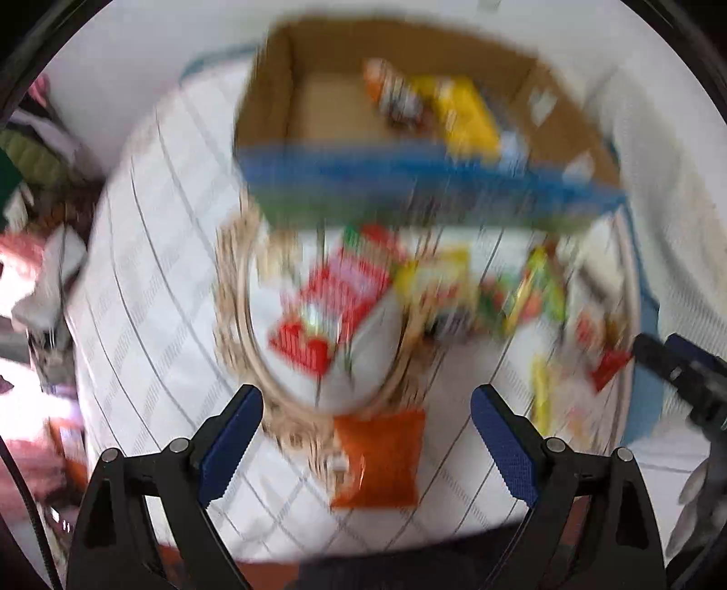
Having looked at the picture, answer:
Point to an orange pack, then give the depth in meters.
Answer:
(376, 459), 0.220 meters

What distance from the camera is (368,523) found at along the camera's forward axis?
220 millimetres

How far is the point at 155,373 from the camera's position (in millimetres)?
211

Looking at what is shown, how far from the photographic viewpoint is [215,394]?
22.0 cm

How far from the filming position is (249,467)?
22.0 cm

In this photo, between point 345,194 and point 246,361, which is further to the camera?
point 246,361

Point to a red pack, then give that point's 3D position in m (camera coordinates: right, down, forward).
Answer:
(327, 309), at (-0.032, 0.001, 0.238)

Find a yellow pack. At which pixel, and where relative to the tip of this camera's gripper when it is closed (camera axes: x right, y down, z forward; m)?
[463,118], offset (0.106, -0.238, 0.106)

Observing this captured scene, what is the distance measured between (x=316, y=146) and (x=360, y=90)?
11.8 cm

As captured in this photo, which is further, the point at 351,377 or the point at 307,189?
the point at 351,377

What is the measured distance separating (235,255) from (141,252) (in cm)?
12.0

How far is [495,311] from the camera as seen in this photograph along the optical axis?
0.238m

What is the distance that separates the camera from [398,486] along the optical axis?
218 mm

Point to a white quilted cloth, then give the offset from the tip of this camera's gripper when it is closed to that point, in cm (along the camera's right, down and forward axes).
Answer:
(159,272), offset (-20.8, -7.0, 9.5)

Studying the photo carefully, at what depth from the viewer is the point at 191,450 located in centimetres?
6.3

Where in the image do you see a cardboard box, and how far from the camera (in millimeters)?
[318,105], 265 millimeters

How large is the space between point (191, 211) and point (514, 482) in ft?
1.065

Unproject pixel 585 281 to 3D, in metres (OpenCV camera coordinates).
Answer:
(0.268, -0.033, 0.262)

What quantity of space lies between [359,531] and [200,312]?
0.880 feet

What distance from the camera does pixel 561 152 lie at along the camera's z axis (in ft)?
0.779

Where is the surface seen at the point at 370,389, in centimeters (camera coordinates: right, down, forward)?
(0.5, 7.1, 23.5)
